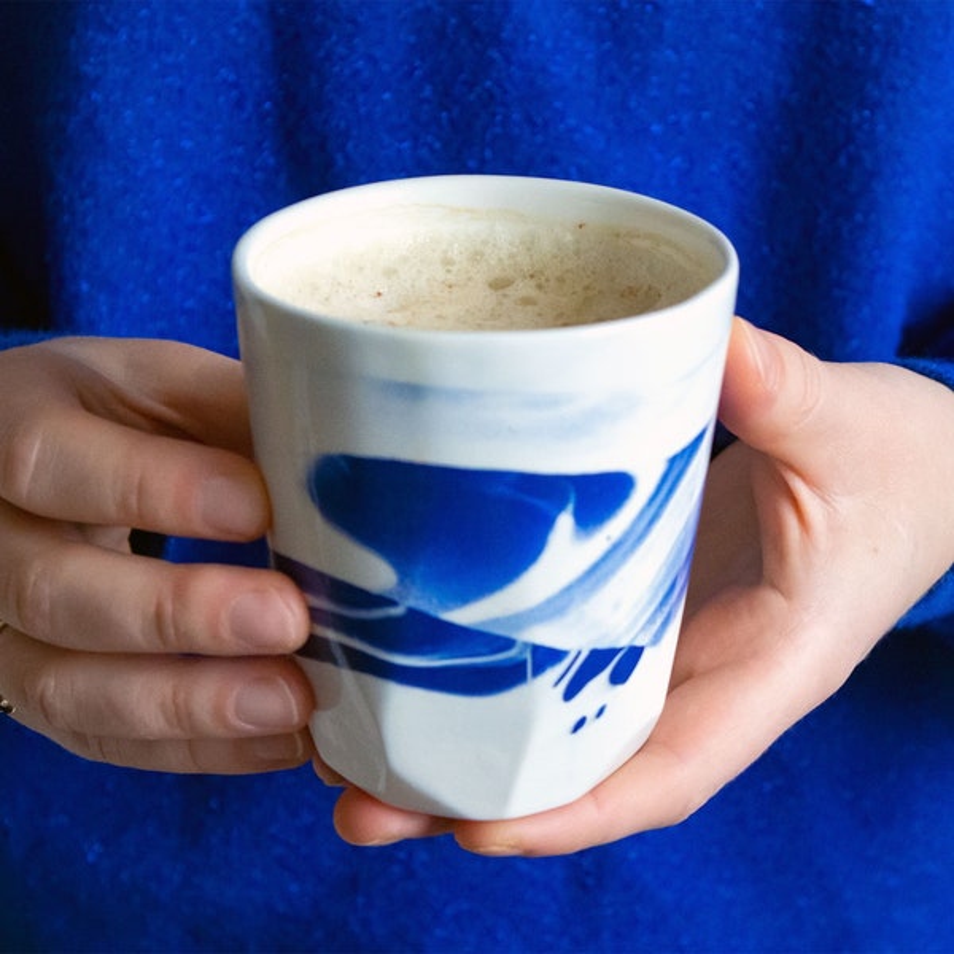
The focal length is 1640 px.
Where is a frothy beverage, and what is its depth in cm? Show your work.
Pixel: (477, 271)
Endpoints: (255, 267), (709, 274)
Size in pixels = √((709 − 255)² + (274 − 267)²) = 454 px
True size ≈ 8.2 cm
Depth = focal length × true size / size in pixels = 1640 × 8.2 / 454 = 29.6 cm
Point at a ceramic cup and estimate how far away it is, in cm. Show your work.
Pixel: (482, 496)
Endpoints: (473, 177), (492, 816)
Size in pixels = √((492 − 473)² + (816 − 177)²) = 639 px
True size ≈ 9.9 cm
Depth = focal length × true size / size in pixels = 1640 × 9.9 / 639 = 25.4 cm
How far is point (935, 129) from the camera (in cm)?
39.1
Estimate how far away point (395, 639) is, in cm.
26.1
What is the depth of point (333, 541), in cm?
25.8
